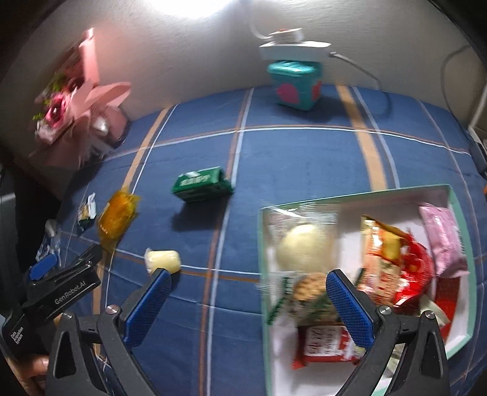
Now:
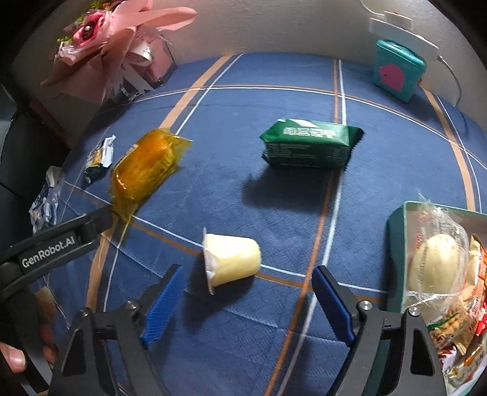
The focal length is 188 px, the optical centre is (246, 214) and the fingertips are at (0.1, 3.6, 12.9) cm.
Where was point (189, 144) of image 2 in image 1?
[139, 198]
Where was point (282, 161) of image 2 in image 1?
[191, 199]
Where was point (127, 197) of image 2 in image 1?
[109, 238]
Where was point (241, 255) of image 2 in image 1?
[168, 261]
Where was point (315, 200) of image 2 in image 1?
[211, 220]
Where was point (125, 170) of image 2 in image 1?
[105, 221]
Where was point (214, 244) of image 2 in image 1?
[154, 257]
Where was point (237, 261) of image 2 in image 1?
[166, 265]
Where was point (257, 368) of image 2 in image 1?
[190, 332]
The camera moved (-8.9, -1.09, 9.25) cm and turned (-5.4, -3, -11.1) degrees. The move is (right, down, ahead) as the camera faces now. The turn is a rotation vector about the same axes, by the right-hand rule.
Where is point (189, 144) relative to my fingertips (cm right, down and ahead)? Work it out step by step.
Same point in image 1: (139, 198)
Lens distortion: too large to triangulate
Depth by eye ≈ 17.6 cm
Right of the camera ≈ -5.9 cm
Down from the camera ≈ -7.2 cm
Offset = (right, down, depth) − fingertips = (-5.9, -7.2, 17.6) − (0.1, 3.6, 12.9) = (-6.0, -10.8, 4.7) cm
Between the fingers? no
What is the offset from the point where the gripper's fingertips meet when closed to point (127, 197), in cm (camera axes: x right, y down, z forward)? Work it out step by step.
Same point in image 1: (109, 238)
Lens distortion: too large to triangulate
Depth by eye ≈ 16.3 cm
Right of the camera ≈ -12.2 cm
Down from the camera ≈ -1.7 cm
Offset = (right, down, depth) − fingertips = (-12.2, -1.7, 16.3) − (0.1, 3.6, 12.9) = (-12.3, -5.3, 3.4) cm
Between the fingers? no
